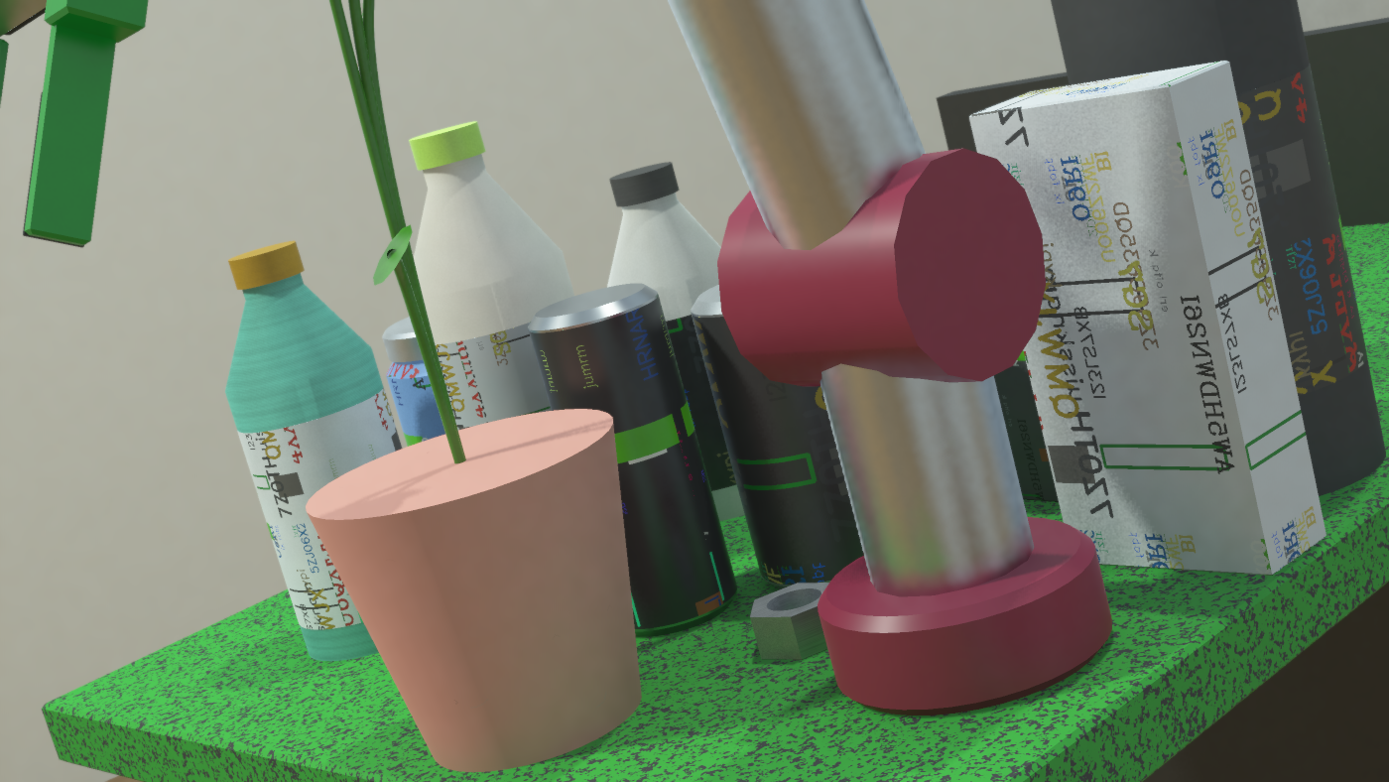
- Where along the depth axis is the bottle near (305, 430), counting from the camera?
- 86.0 cm
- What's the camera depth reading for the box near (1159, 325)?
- 69.5 cm
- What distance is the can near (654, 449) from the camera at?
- 78.6 cm
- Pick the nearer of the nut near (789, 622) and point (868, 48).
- Point (868, 48)
